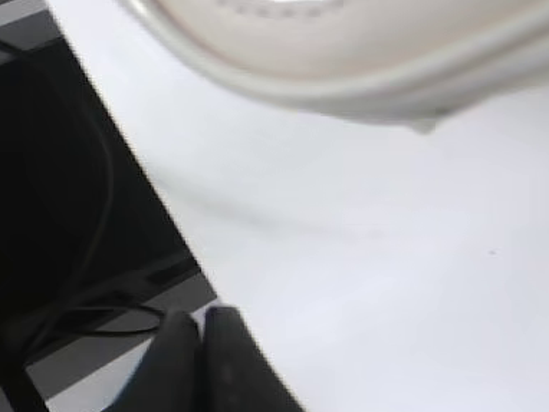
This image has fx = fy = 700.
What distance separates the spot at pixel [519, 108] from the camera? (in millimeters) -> around 234 mm
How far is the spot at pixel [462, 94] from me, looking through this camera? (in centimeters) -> around 9.6 cm
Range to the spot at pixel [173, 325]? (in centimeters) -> around 10.9 cm
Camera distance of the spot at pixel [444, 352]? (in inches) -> around 10.1 in
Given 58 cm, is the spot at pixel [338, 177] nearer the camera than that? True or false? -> true
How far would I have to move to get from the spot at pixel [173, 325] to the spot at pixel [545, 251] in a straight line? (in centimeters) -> around 16.7 cm
